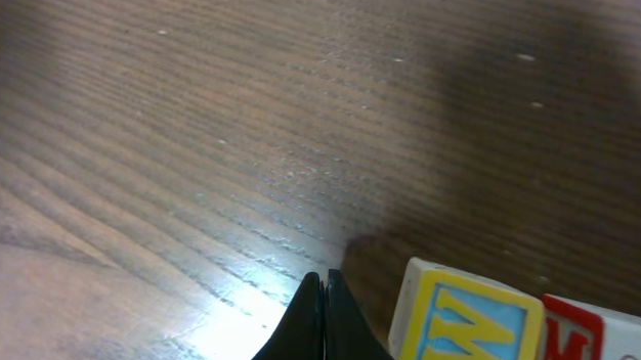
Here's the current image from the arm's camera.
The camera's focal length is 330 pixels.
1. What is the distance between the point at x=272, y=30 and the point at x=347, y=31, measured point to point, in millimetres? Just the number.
30
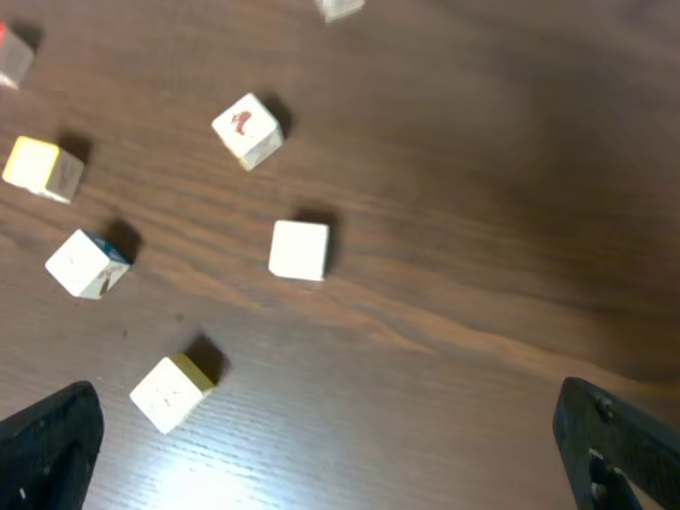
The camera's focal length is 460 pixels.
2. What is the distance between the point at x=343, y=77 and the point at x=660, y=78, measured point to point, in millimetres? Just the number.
211
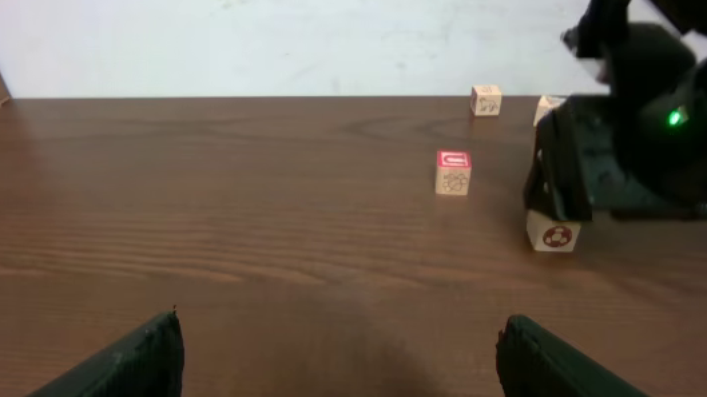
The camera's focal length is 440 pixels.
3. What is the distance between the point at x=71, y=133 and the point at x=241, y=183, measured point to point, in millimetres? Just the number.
274
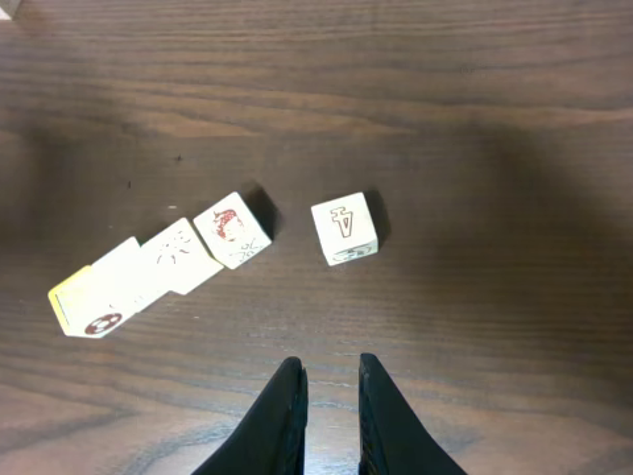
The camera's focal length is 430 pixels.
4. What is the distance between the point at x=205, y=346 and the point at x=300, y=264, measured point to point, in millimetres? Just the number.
74
